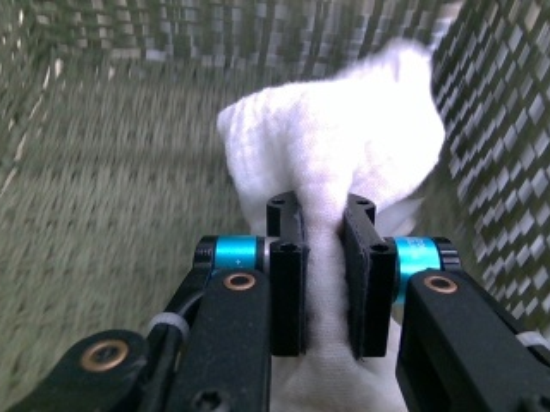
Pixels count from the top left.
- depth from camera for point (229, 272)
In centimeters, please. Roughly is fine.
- About 8cm
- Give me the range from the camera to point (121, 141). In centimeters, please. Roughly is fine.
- About 21cm
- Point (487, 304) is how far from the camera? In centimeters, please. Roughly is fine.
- About 6cm
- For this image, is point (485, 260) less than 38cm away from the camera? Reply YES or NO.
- YES
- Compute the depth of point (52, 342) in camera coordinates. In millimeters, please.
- About 157mm
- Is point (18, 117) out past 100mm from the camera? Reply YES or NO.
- YES
